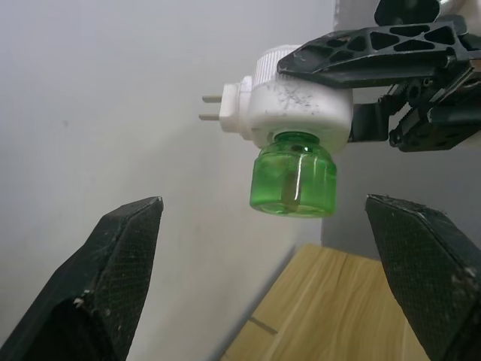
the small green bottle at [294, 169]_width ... 1.4 in
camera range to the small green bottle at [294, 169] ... 4.9 in
